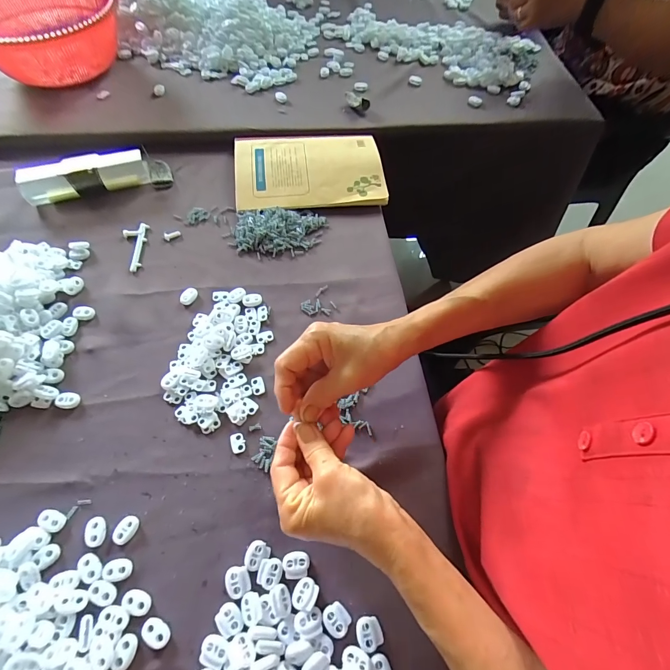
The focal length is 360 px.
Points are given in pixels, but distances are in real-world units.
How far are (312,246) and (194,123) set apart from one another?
0.999 ft

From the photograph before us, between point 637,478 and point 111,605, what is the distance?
37.8 cm

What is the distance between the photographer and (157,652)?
0.28 metres

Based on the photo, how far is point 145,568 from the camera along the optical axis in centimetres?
29.9

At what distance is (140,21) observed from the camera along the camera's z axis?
25.31 inches

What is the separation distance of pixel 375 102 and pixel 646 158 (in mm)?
667

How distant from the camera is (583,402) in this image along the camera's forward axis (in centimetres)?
25.3

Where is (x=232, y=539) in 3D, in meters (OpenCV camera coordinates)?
(-0.089, 0.177, 0.310)

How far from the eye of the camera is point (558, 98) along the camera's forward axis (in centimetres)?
67.1

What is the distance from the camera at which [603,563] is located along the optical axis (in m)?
0.19

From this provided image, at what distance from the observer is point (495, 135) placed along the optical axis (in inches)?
22.65

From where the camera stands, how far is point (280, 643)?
0.27 m

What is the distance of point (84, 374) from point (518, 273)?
0.45 m

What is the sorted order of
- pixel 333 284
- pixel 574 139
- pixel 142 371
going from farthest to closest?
pixel 574 139 > pixel 333 284 > pixel 142 371

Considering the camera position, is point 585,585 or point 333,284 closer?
point 585,585

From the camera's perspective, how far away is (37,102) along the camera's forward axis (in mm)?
583

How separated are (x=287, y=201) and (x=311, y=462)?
1.182ft

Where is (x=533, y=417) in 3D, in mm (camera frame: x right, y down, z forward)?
(163, 68, 294)

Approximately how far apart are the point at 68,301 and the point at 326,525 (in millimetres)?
389

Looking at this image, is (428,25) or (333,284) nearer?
(333,284)

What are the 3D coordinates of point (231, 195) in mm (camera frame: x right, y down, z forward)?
(-145, -195, 500)

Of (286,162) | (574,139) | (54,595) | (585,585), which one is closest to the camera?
(585,585)

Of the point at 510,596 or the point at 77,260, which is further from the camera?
the point at 77,260
